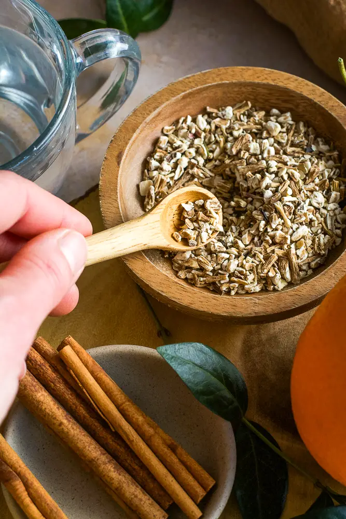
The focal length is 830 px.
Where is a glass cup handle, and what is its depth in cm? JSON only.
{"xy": [115, 81], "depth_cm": 36.3}
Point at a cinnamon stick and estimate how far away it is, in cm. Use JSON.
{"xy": [95, 425], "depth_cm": 30.9}
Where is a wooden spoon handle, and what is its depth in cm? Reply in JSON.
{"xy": [125, 238], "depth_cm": 31.8}
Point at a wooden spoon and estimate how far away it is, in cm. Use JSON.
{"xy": [148, 229], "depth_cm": 32.6}
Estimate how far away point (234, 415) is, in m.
0.299
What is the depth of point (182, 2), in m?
0.424
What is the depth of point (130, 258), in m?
0.321
